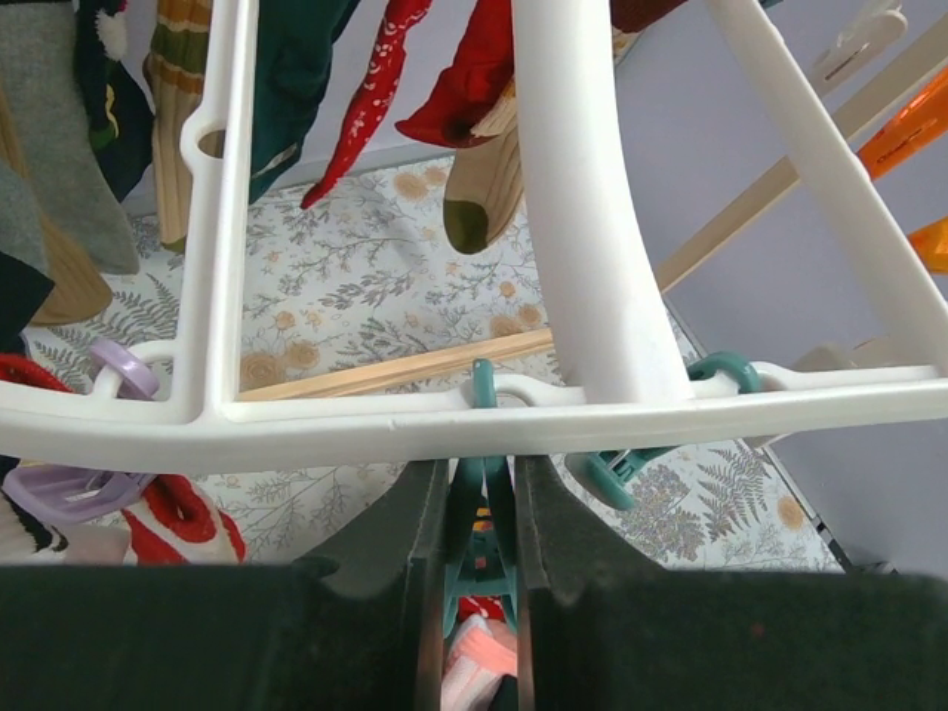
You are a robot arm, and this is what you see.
Question: Fingertips to the purple clip at (65, 495): how far? Give it in inches. Round it.
Answer: 3 in.

Question: Checking: how far is the teal clip at (603, 470) from my camera right now? Give it in inches. Round it.
Answer: 5 in.

Question: is the gripper right of the teal clip at (603, 470)
Answer: Nope.

